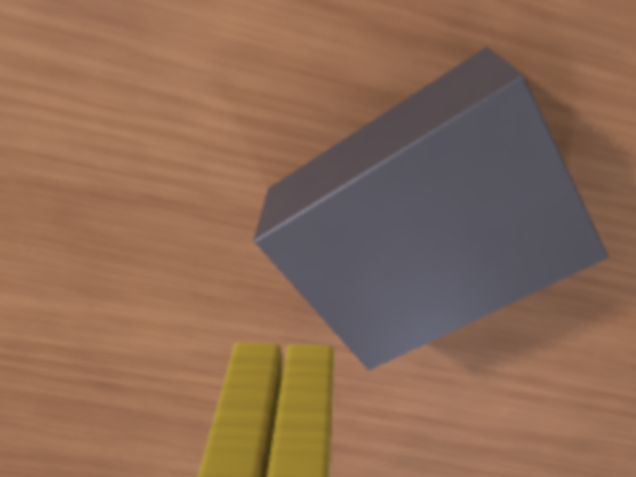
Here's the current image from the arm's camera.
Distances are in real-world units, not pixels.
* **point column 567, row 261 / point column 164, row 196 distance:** 173 millimeters
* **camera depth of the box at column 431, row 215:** 179 millimeters
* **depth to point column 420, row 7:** 188 millimeters
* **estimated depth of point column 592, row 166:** 217 millimeters
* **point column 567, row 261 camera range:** 187 millimeters
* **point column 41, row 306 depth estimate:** 269 millimeters
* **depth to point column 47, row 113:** 215 millimeters
